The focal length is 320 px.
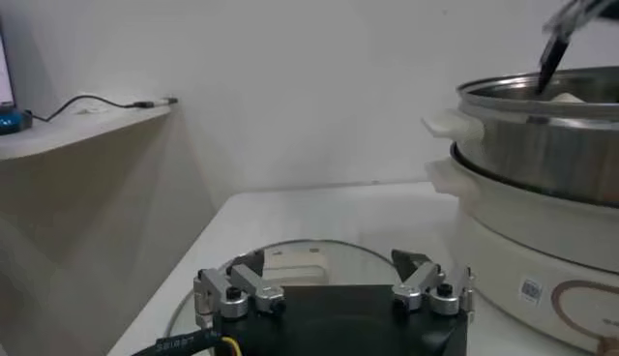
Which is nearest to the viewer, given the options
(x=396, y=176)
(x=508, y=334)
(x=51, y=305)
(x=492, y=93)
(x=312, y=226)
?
(x=508, y=334)

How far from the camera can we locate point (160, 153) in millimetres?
728

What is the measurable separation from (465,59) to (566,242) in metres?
0.448

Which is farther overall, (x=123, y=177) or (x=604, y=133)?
(x=123, y=177)

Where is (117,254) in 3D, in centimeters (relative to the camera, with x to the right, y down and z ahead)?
(-51.3, 19.1, 84.6)

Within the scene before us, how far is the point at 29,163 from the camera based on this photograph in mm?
772

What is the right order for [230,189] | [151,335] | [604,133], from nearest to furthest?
1. [604,133]
2. [151,335]
3. [230,189]

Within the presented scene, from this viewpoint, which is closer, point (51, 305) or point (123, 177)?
point (123, 177)

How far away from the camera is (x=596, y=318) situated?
253 mm

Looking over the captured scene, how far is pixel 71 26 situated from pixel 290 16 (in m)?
0.456

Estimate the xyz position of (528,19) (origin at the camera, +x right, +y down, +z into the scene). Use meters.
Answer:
(0.388, -0.289, 0.559)

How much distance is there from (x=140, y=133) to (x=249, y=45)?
31.7 centimetres

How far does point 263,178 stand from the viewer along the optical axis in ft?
2.374

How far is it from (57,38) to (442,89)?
2.603ft

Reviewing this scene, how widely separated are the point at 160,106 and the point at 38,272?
676 millimetres

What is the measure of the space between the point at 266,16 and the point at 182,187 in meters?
0.419

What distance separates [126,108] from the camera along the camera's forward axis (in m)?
0.613

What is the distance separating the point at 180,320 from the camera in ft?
1.222

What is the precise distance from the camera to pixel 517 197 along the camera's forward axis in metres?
0.270

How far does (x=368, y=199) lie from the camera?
0.625 metres

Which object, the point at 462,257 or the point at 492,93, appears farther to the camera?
the point at 492,93

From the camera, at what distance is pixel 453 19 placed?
57.2 centimetres

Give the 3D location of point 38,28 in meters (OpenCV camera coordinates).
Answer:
(-0.563, -0.320, 0.657)
